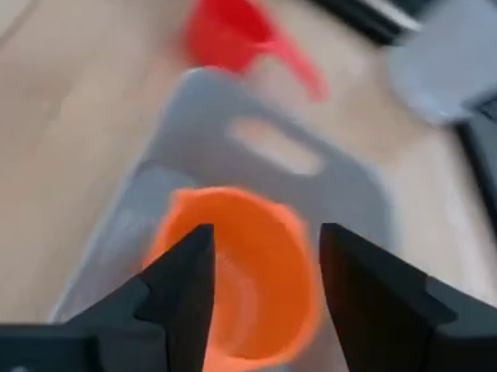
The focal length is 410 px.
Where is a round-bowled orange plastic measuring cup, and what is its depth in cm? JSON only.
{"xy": [265, 298], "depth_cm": 22.0}
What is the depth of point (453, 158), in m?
0.501
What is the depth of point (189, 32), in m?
0.338
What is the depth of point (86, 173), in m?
0.235
